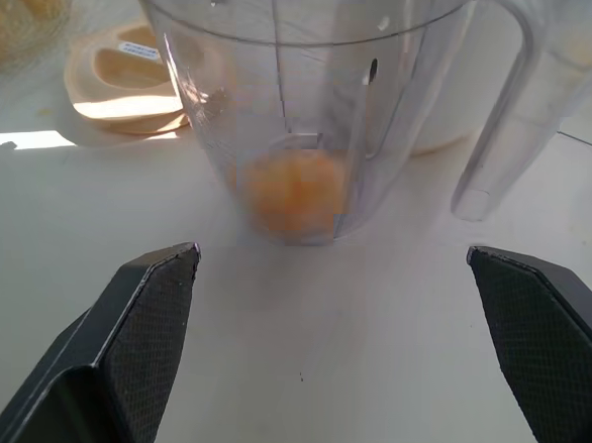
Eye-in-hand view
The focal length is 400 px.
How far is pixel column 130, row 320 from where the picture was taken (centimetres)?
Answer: 6.4 centimetres
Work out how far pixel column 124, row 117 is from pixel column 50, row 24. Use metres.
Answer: 0.164 metres
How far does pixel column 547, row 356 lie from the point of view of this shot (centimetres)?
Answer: 7.0 centimetres
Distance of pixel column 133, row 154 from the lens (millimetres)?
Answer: 297 millimetres
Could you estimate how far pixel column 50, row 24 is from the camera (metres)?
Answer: 0.373 metres
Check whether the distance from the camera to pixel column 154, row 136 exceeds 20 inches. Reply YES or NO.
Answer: NO
